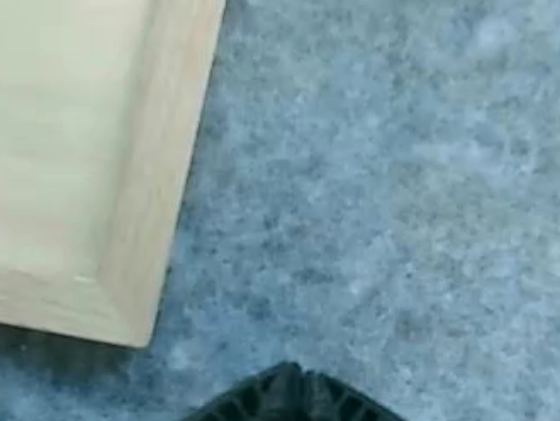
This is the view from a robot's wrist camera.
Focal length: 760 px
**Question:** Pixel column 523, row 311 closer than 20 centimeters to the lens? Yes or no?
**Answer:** Yes.

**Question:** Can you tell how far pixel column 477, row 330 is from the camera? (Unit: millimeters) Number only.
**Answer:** 134

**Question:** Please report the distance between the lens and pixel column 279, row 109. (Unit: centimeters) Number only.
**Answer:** 14.4

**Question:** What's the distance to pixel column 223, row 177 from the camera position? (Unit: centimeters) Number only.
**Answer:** 14.2

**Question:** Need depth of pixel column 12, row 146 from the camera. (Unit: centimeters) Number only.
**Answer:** 14.4

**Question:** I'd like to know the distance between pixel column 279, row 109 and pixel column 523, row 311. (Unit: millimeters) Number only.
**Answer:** 58

